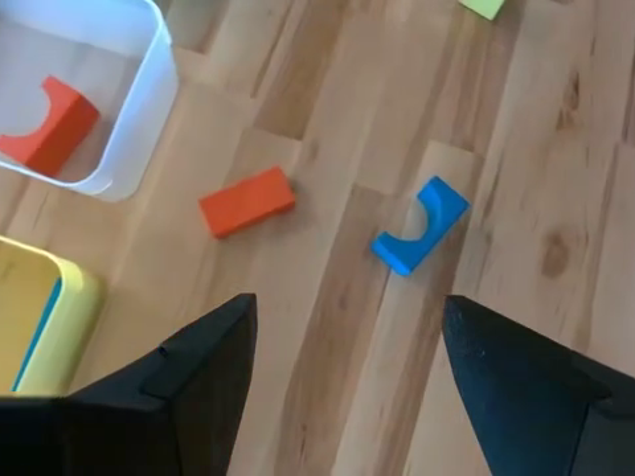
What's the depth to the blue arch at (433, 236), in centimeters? 27.2 centimetres.
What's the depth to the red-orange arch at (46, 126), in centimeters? 28.2 centimetres.
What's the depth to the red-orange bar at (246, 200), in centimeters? 29.1 centimetres.
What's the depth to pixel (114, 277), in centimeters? 29.4 centimetres.
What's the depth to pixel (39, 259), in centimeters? 29.5 centimetres.
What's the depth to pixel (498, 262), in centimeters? 29.7 centimetres.
